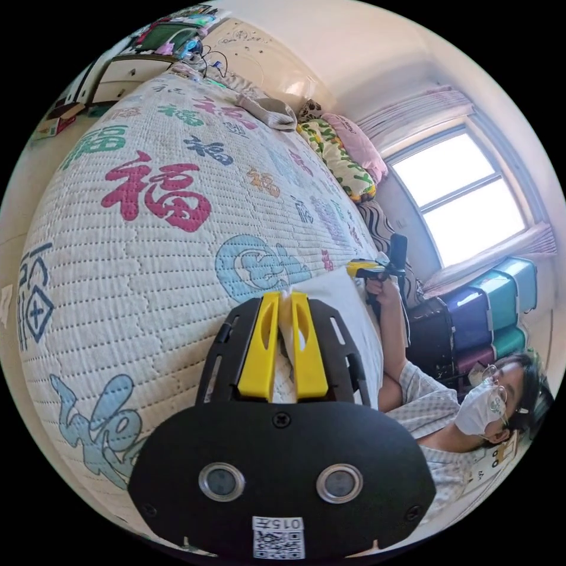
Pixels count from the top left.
1. Which lies at the greater depth: point [295, 224] or point [164, 248]?
point [295, 224]
2. Along the viewing direction, how far away is point [308, 213]? Report lengths in metres. A rough figure will do. Number only.
0.34
3. So which is further, point [200, 350] or point [340, 192]?
point [340, 192]
